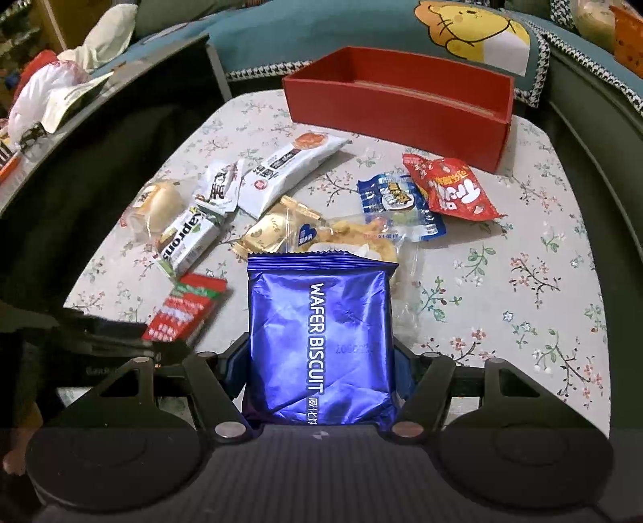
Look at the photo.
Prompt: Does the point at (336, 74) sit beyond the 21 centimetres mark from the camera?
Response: yes

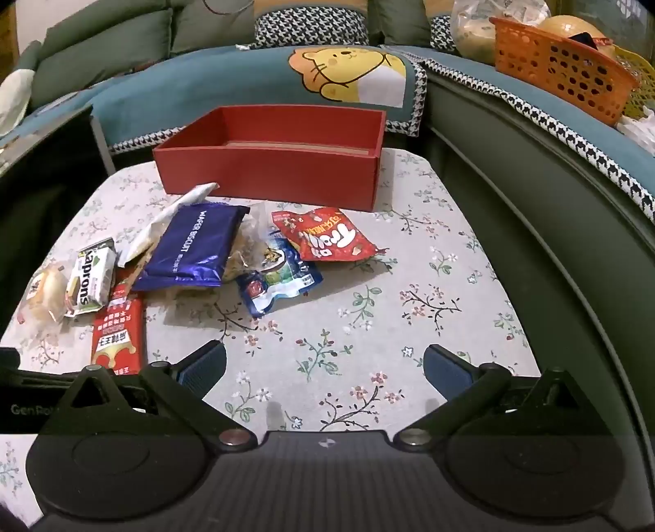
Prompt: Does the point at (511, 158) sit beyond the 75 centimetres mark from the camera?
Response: no

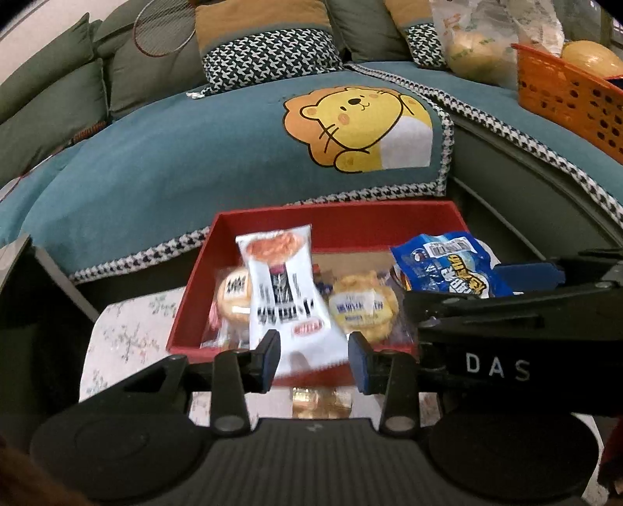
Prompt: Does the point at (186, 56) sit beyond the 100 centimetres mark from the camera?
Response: no

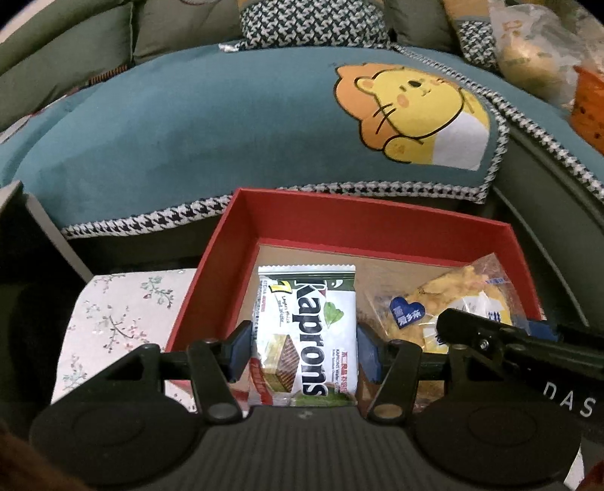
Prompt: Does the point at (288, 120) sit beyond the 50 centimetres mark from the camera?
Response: no

